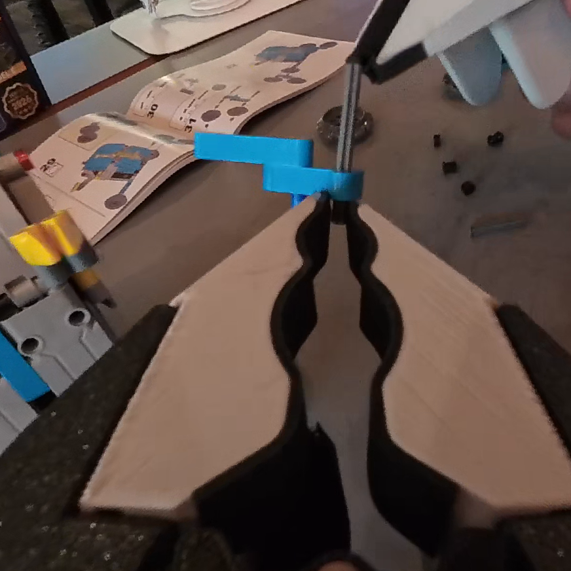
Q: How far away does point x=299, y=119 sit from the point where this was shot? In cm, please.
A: around 39.4 cm
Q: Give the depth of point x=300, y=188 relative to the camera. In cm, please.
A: around 15.6 cm
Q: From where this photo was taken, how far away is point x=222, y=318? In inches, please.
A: around 3.7 in
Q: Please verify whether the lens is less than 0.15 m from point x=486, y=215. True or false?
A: false
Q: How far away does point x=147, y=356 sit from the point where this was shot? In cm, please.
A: around 8.8 cm
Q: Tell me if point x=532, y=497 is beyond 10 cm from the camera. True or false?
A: false
